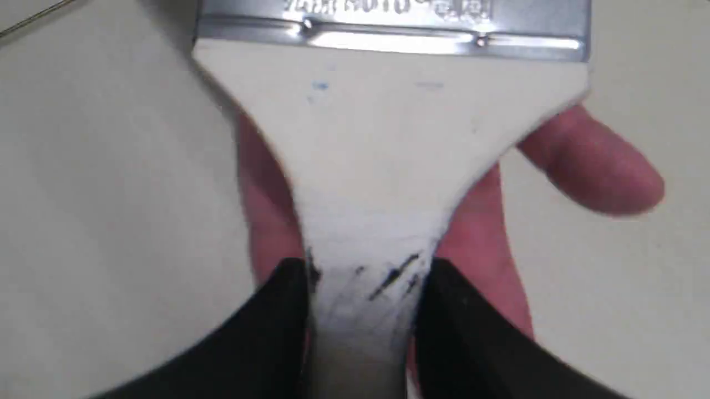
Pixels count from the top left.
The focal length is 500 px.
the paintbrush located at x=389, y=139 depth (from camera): 0.094 meters
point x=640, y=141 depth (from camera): 0.346 meters
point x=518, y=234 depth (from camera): 0.319 meters
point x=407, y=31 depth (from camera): 0.094 meters
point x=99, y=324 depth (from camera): 0.286 meters
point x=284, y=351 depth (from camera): 0.079 meters
